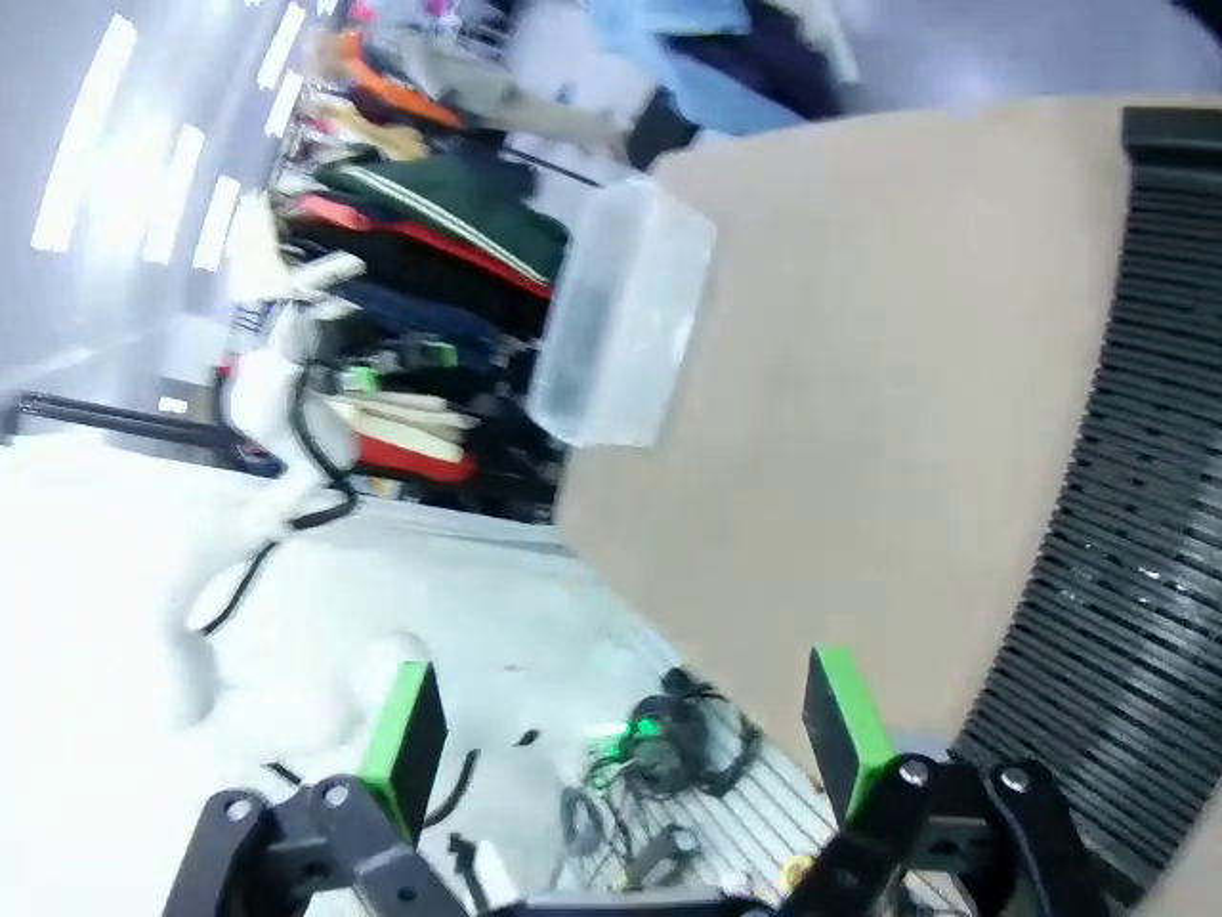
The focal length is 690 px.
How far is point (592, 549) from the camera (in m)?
0.93
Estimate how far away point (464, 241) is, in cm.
174.1
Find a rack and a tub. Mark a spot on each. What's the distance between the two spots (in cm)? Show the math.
Rack: pixel (1125, 556), depth ~ 32.2 cm
Tub: pixel (621, 337), depth ~ 75.3 cm
Difference across the image ~ 35.3 cm
Depth difference = 75.3 - 32.2 = 43.1 cm
Straight-line distance = sqrt(difference across the image**2 + depth difference**2) = sqrt(35.3**2 + 43.1**2) = 55.7 cm
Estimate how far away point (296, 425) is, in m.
0.73
